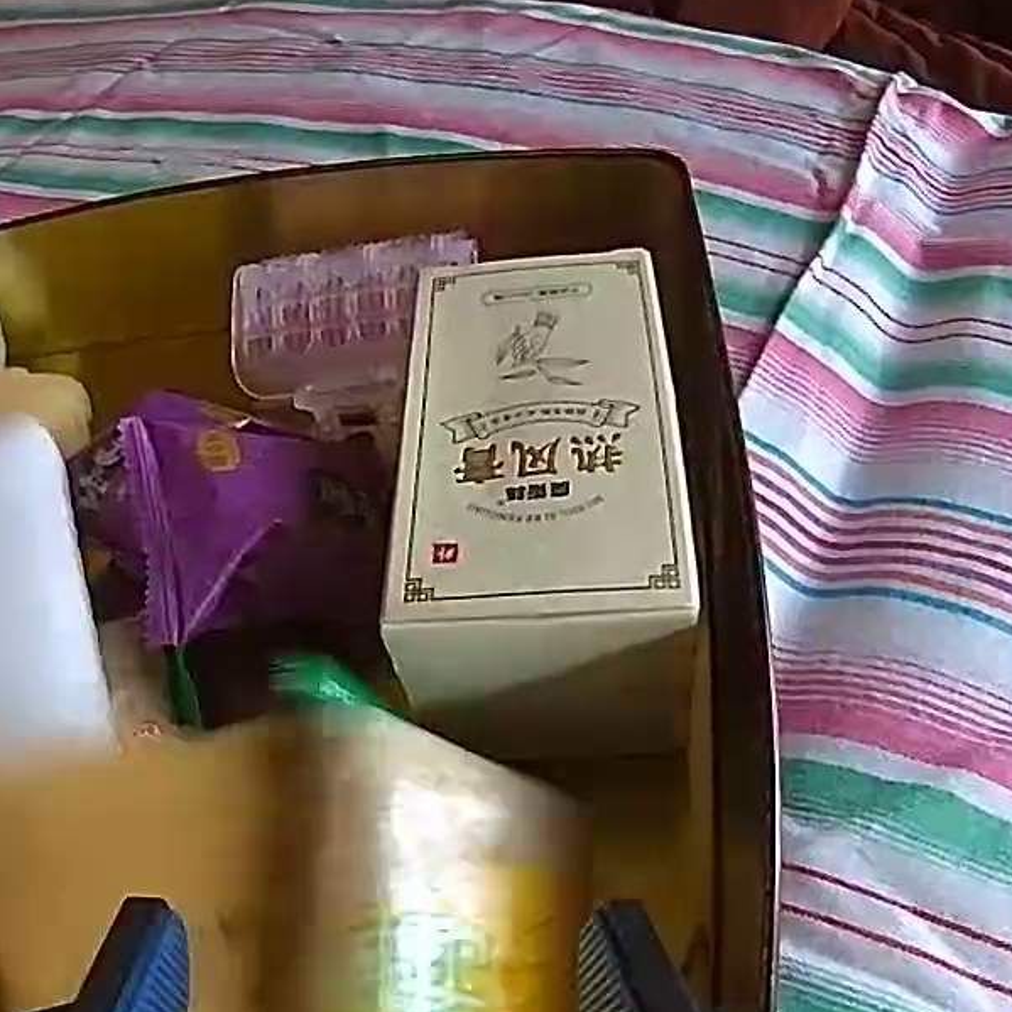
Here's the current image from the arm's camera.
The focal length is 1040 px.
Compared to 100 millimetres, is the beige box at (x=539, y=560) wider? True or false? false
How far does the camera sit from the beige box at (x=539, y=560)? Approximately 17.0 centimetres.
